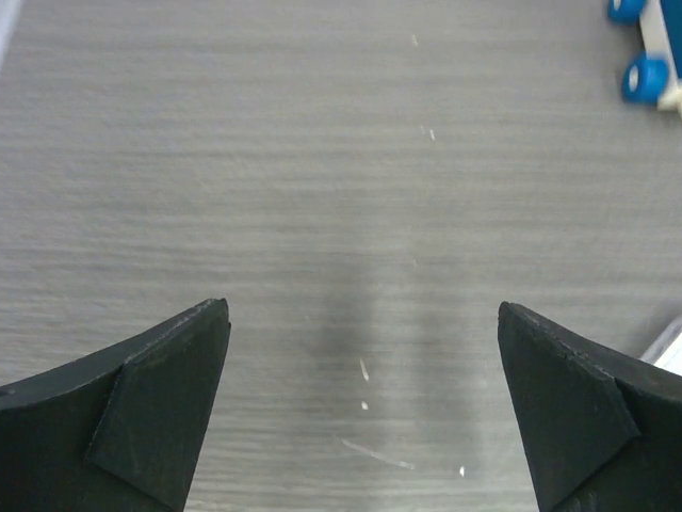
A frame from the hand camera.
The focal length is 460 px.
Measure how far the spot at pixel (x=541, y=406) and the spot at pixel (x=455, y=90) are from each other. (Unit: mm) 228mm
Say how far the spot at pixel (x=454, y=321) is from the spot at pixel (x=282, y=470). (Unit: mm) 112mm
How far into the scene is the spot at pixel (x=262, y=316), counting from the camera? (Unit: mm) 246mm
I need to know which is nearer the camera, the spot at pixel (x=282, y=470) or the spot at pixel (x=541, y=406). The spot at pixel (x=541, y=406)
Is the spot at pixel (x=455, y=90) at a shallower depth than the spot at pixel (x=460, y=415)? No
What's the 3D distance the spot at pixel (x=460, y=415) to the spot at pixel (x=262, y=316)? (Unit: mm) 113mm
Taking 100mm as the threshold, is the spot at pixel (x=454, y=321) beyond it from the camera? Yes
